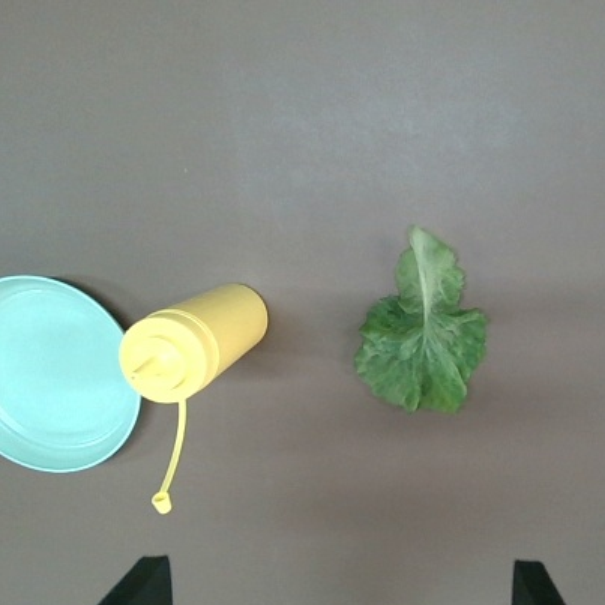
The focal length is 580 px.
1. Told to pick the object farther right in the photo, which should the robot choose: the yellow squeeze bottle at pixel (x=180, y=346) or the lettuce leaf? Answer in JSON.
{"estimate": "the lettuce leaf"}
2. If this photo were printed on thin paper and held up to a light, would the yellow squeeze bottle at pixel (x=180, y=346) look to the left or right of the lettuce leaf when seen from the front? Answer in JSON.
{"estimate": "left"}
